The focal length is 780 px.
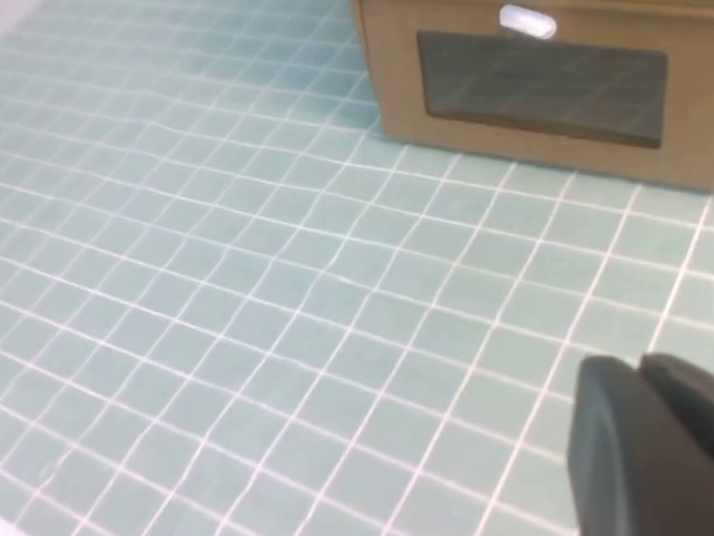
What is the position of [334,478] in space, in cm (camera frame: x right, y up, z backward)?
(-1.4, -12.7, -47.4)

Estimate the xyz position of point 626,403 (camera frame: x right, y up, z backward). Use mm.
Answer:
(32, -16, -95)

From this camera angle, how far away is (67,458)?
53.8cm

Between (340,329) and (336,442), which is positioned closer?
(336,442)

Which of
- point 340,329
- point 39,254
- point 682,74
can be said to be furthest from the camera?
point 39,254

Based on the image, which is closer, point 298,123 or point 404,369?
point 404,369

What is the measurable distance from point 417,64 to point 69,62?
1.732ft

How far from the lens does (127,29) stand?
0.95 m

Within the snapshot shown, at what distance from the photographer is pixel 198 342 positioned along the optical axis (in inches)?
22.75

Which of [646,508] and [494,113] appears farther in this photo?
[494,113]

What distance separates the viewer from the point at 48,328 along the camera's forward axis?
63.2cm

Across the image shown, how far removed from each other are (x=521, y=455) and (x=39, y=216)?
0.51m

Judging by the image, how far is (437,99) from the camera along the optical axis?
1.988 ft

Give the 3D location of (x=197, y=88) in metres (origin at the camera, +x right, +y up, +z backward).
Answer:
(-0.167, 0.188, -0.814)

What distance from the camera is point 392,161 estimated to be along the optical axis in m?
0.66

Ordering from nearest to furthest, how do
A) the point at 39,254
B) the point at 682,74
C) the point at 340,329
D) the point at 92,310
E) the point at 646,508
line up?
the point at 646,508 → the point at 682,74 → the point at 340,329 → the point at 92,310 → the point at 39,254

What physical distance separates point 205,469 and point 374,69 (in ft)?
1.07

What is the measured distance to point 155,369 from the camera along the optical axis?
22.48 inches

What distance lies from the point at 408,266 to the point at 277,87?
0.29m

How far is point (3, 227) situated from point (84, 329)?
195mm

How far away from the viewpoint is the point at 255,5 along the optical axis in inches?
35.33

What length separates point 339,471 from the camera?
477mm

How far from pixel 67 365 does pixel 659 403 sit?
0.57 meters
